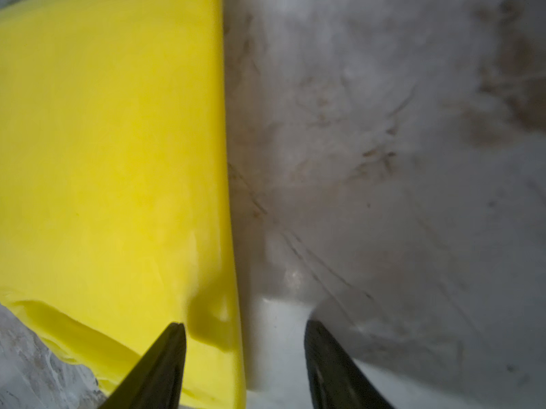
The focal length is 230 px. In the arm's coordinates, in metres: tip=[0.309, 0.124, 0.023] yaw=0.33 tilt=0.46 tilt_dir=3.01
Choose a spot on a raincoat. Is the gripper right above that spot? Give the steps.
Raincoat: at (84, 160)
Where the gripper would land: (257, 317)
Offset right in the image ≈ -0.079 m
Offset up in the image ≈ 0.064 m
Image right, in the arm's axes = (cos(yaw), sin(yaw)) = (cos(0.33), sin(0.33)) = (0.946, 0.324)
Image up, in the arm's axes = (-sin(yaw), cos(yaw)) = (-0.324, 0.946)
Move = offset right * image right + offset up * image up = -0.079 * (0.946, 0.324) + 0.064 * (-0.324, 0.946) = (-0.095, 0.035) m
Goal = tip + move = (0.309, 0.124) + (-0.095, 0.035) = (0.214, 0.159) m
Distance to move = sqrt((-0.095)^2 + 0.035^2) = 0.101 m
Lined up (within 0.02 m)? 0.101 >= 0.02, so no
